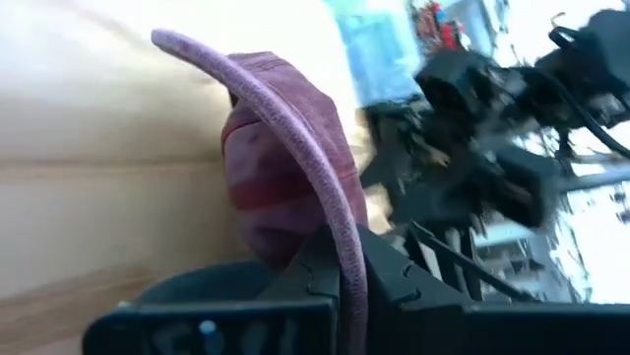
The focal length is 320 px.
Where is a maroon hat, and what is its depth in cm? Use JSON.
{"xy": [296, 192], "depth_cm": 11.4}
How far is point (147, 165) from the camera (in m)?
0.21
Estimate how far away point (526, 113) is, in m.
0.28
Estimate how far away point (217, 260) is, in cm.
24.5
